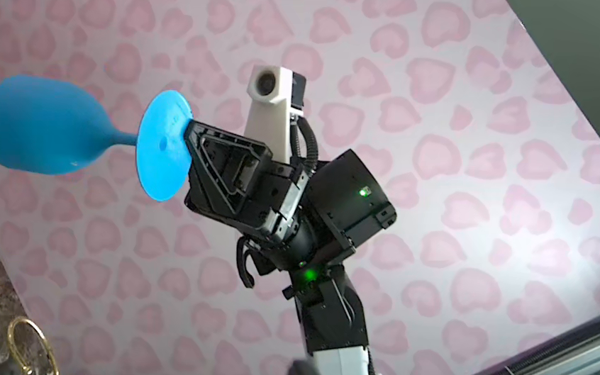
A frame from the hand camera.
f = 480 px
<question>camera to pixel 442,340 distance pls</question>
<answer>904 millimetres</answer>
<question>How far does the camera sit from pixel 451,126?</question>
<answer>870 millimetres</answer>
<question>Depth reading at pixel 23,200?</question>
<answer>824 millimetres</answer>
